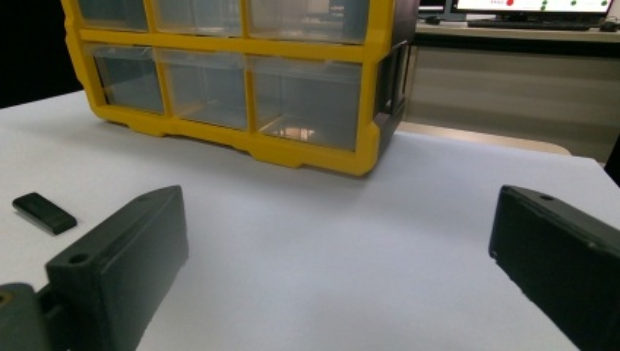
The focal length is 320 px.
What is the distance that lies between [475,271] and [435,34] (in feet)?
4.281

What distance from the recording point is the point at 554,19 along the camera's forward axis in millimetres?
1369

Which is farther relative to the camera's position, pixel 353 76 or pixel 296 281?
pixel 353 76

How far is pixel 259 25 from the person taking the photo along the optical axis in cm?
29.1

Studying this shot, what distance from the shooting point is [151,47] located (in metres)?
0.346

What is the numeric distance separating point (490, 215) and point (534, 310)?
0.091 meters

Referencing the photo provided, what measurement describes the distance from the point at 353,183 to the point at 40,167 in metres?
0.315

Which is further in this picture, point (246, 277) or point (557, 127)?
point (557, 127)

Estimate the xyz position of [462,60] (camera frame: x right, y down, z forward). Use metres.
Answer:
(0.626, -0.467, 1.292)

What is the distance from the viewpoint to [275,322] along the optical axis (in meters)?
0.169

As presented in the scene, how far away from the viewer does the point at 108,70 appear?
1.326 feet

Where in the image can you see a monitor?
(527,12)

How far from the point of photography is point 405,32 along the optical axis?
0.298 meters

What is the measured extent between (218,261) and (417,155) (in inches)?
9.44

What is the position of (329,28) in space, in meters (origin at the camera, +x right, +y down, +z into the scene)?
(0.017, -0.122, 0.264)

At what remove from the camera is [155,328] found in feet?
0.544

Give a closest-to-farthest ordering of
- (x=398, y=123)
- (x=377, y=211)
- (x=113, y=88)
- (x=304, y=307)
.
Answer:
(x=304, y=307) < (x=377, y=211) < (x=398, y=123) < (x=113, y=88)

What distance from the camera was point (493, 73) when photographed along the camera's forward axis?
1273 mm
